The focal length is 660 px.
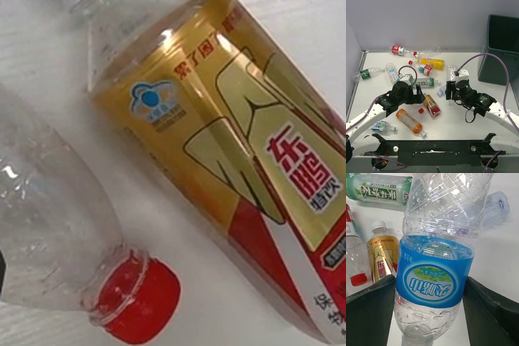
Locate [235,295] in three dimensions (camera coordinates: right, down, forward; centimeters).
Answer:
(2.9, 5.6, 30.0)

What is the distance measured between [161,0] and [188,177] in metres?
0.061

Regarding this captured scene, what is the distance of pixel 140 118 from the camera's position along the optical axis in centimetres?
22.6

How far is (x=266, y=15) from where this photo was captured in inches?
11.69

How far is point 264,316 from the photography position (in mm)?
307

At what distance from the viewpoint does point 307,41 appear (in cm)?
30.6

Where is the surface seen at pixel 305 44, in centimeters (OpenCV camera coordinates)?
(6.3, -6.0, 30.6)

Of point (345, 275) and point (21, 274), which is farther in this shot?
point (345, 275)

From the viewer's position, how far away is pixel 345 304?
0.800 feet

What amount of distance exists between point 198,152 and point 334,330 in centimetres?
8.9

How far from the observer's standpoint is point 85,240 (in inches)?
8.83

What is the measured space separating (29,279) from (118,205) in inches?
2.76

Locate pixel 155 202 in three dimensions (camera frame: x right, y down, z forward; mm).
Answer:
(-7, 13, 283)

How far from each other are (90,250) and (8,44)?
3.50 inches

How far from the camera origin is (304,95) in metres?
0.236

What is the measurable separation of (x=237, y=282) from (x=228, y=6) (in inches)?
5.17

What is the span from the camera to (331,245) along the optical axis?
9.35 inches

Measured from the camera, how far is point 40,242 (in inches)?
8.39
